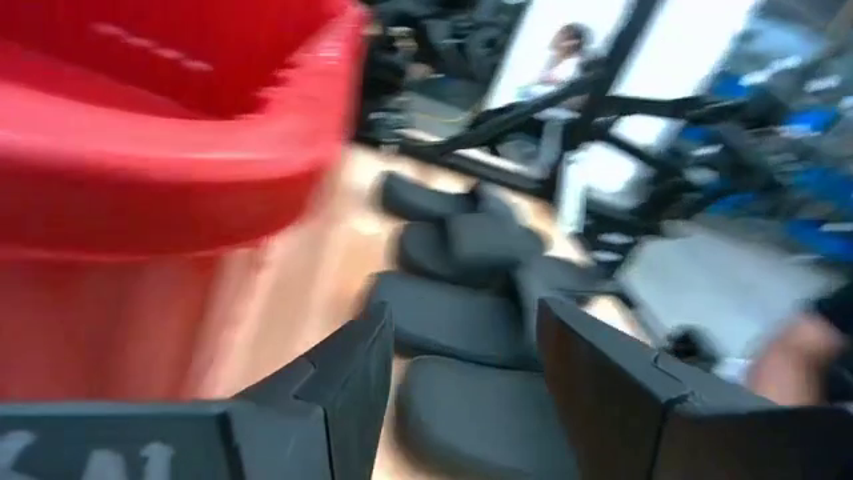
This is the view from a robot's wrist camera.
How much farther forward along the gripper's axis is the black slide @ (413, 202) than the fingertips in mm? 417 mm
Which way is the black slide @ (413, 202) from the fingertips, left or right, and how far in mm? 31 mm left
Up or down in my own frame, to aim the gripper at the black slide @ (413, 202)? down
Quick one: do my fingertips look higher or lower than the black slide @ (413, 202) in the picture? lower
